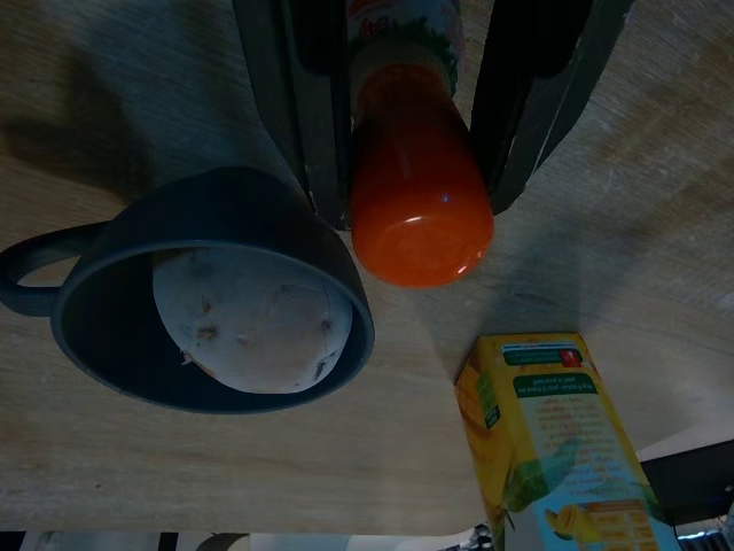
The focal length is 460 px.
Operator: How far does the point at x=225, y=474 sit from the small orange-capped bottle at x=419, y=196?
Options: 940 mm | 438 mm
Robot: 438 mm
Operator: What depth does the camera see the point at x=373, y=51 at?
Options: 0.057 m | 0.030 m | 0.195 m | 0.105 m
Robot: 0.105 m
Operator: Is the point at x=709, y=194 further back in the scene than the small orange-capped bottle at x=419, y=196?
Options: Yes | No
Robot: Yes
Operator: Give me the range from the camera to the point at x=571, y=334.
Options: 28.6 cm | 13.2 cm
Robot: 28.6 cm
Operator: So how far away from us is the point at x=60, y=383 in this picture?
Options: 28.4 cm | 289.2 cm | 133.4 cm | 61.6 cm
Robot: 28.4 cm
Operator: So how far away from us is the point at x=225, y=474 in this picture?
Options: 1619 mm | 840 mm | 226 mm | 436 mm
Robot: 436 mm
